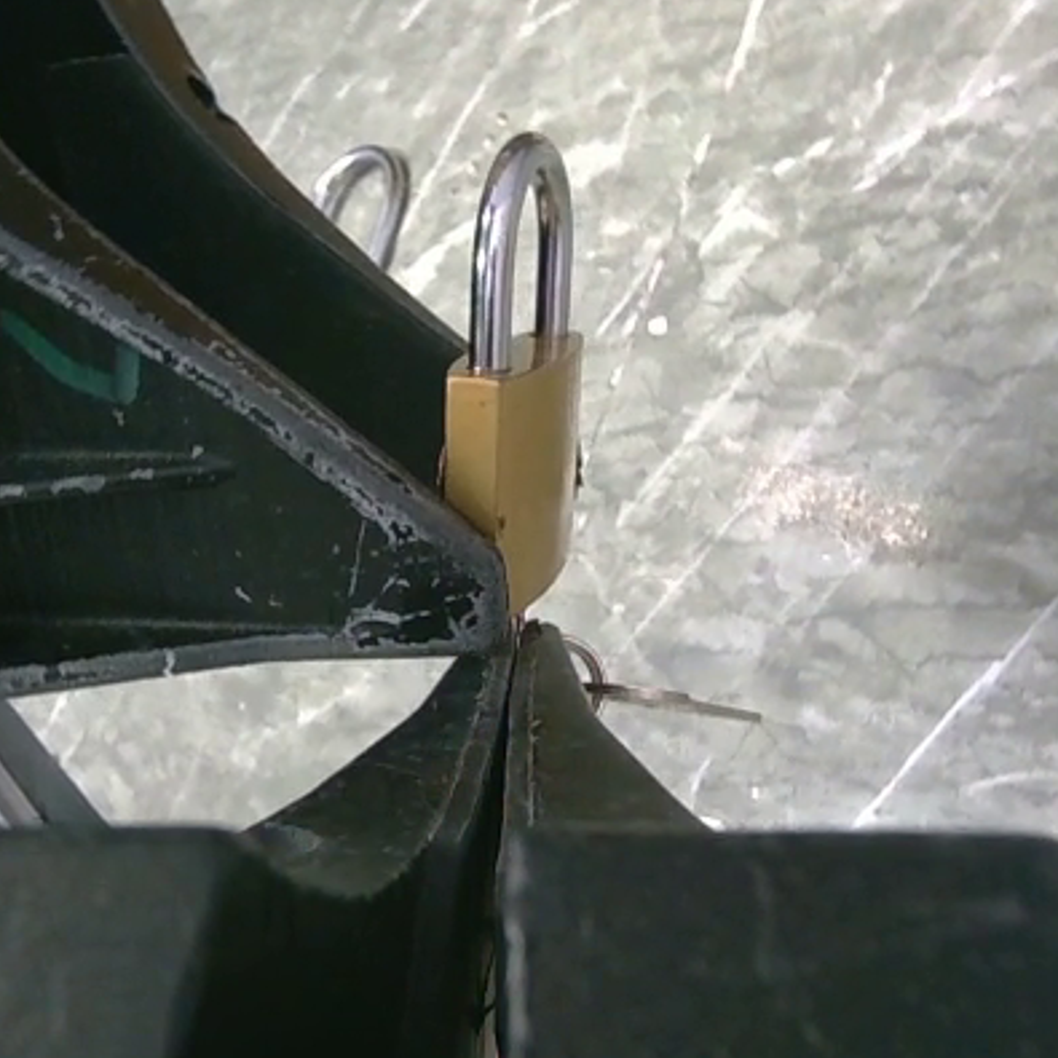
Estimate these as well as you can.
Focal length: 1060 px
Prompt: Length of the brass padlock at 512,413 (longest side) in centimeters?
Response: 5 cm

Prompt: How far away from the viewer does the brass padlock at 512,413 sit in centimeters?
Response: 12 cm

